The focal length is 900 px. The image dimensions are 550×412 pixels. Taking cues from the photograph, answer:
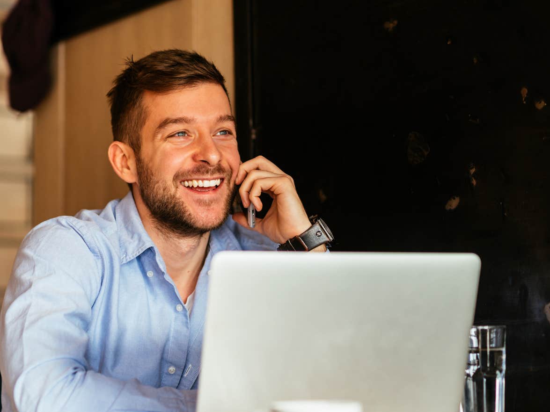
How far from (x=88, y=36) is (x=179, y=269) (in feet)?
3.95

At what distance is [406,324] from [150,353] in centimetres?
82

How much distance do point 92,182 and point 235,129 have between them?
803 mm

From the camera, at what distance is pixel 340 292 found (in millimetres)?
1109

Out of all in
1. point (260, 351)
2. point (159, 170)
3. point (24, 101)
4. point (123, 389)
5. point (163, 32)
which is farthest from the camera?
point (24, 101)

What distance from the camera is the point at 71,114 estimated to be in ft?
9.71

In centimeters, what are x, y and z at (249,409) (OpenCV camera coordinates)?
(-3, 25, 109)

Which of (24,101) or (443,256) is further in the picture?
(24,101)

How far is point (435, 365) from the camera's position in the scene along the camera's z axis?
122cm

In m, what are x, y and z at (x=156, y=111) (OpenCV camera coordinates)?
(-0.26, -0.21, 1.98)

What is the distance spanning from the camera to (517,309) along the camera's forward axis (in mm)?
1707

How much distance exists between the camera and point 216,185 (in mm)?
1991

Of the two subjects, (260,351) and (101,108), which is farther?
(101,108)

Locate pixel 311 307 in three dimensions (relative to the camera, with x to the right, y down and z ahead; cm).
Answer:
(4, 12, 110)

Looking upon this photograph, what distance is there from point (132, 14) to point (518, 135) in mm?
1415

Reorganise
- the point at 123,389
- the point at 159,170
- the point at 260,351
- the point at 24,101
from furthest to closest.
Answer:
the point at 24,101, the point at 159,170, the point at 123,389, the point at 260,351

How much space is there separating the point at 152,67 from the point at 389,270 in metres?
1.01

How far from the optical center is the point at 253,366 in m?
1.08

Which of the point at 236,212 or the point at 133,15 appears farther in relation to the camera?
the point at 133,15

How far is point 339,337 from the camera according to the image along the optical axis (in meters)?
1.12

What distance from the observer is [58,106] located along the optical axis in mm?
3026

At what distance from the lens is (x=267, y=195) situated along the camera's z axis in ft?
7.43

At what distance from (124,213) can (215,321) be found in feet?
3.11
